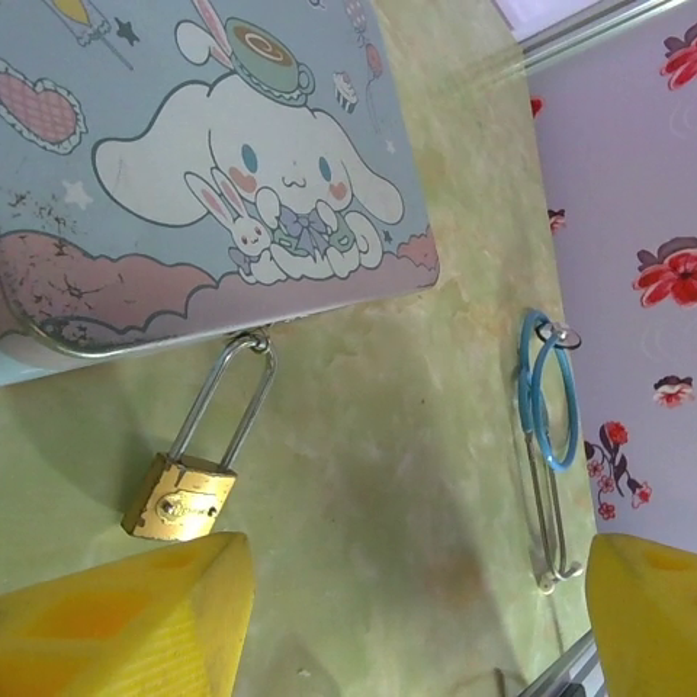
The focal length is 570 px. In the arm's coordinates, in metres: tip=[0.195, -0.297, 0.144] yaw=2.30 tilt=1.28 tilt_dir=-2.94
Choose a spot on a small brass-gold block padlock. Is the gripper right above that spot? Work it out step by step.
Small brass-gold block padlock: at (180, 501)
Spot straight below the gripper: (15, 558)
Error right in the picture ≈ 0.036 m
Error up in the picture ≈ 0.020 m
Picture right, in the arm's axes = (cos(yaw), sin(yaw)) = (cos(2.30), sin(2.30)) = (-0.666, 0.746)
Picture up, in the arm's axes = (-sin(yaw), cos(yaw)) = (-0.746, -0.666)
Move = error right · picture right + error up · picture up = 0.036 · (-0.666, 0.746) + 0.020 · (-0.746, -0.666) = (-0.039, 0.014) m
Target = tip + move = (0.195, -0.297) + (-0.039, 0.014) = (0.156, -0.283) m
Length of the move = √((-0.039)² + 0.014²) = 0.041 m
Lined up (within 0.02 m)? 0.041 ≥ 0.02, so no
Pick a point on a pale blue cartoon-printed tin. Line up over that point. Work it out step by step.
Pale blue cartoon-printed tin: at (167, 173)
Spot straight below the gripper: (15, 558)
Error right in the picture ≈ -0.029 m, after correcting for the viewing angle (in raw pixels, the point is right of the landing spot)
Error up in the picture ≈ 0.081 m
Picture right, in the arm's axes = (cos(yaw), sin(yaw)) = (cos(2.30), sin(2.30)) = (-0.666, 0.746)
Picture up, in the arm's axes = (-sin(yaw), cos(yaw)) = (-0.746, -0.666)
Move = error right · picture right + error up · picture up = -0.029 · (-0.666, 0.746) + 0.081 · (-0.746, -0.666) = (-0.041, -0.076) m
Target = tip + move = (0.195, -0.297) + (-0.041, -0.076) = (0.154, -0.373) m
Length of the move = √((-0.041)² + (-0.076)²) = 0.086 m
Lined up before the move (within 0.02 m)? 0.086 ≥ 0.02, so no
